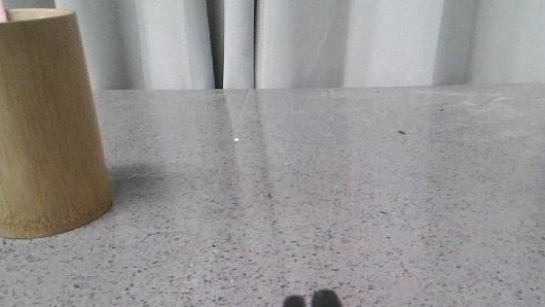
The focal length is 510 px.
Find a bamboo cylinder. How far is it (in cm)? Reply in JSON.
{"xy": [42, 124], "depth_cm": 29.4}
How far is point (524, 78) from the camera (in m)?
0.684
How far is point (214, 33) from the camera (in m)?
0.658
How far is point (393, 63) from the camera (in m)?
0.674
